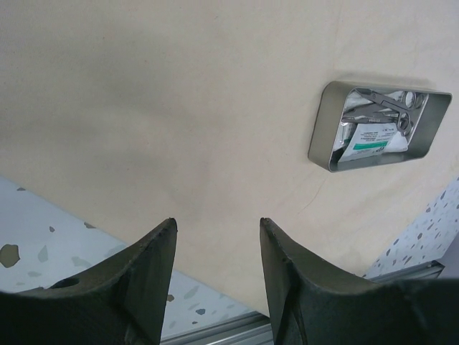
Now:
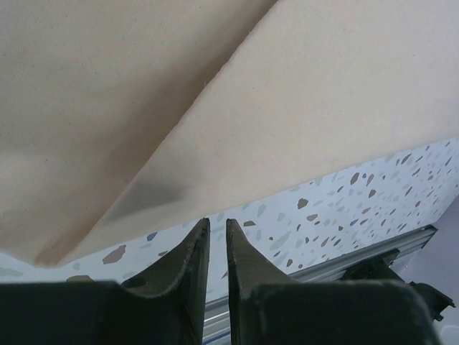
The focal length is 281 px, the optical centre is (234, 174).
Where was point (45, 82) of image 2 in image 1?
[139, 113]
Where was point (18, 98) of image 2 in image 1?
[121, 123]
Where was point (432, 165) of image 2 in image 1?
[430, 198]
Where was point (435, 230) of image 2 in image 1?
[442, 267]
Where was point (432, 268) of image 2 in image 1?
hidden
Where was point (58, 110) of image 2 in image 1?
[143, 133]
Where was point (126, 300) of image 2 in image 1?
on the gripper
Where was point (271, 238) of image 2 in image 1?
hidden
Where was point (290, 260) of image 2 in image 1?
hidden
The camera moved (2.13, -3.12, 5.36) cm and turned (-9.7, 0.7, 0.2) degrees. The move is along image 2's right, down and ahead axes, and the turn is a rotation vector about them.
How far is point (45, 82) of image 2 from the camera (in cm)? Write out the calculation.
In image 1: (139, 113)
Lens distortion: small
Corrected for the turn = (139, 113) rotated by (9.7, -0.7, -0.2) degrees = (130, 61)
Parallax in x = 130 - 45 = 85 px
Pixels from centre = 130 - 234 = -104 px
Depth = (focal length · move right - pixels from centre · move ahead) / parallax = (281 · 2.13 - (-104) · 5.36) / 85 = (598.53 - (-557.44)) / 85 = 1155.97 / 85 = 13.6 cm
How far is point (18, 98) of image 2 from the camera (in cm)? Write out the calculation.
In image 1: (121, 123)
Lens distortion: small
Corrected for the turn = (121, 123) rotated by (9.7, -0.7, -0.2) degrees = (111, 72)
Parallax in x = 111 - 18 = 93 px
Pixels from centre = 111 - 234 = -123 px
Depth = (focal length · move right - pixels from centre · move ahead) / parallax = (281 · 2.13 - (-123) · 5.36) / 93 = (598.53 - (-659.28)) / 93 = 1257.81 / 93 = 13.5 cm
